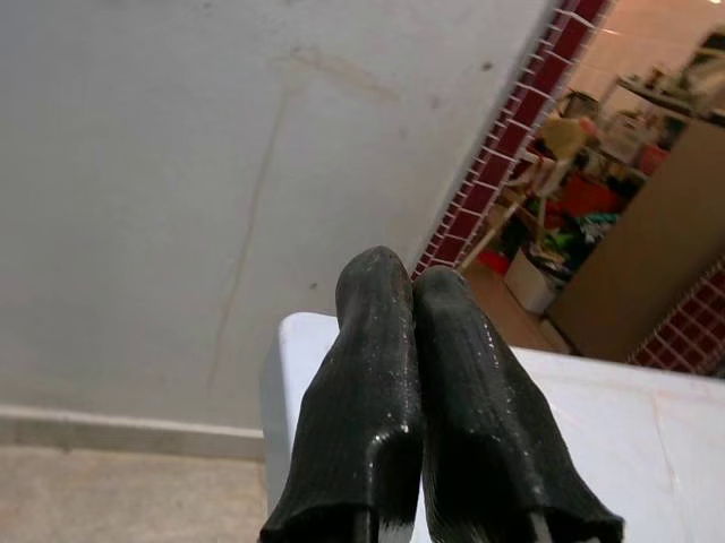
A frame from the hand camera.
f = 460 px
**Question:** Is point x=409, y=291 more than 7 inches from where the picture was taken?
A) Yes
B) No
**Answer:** B

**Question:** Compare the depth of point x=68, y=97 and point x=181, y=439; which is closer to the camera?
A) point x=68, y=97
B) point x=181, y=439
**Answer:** A

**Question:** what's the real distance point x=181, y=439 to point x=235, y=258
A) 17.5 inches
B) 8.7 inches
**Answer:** A

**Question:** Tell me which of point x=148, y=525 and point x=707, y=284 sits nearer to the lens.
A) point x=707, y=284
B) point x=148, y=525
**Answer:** B

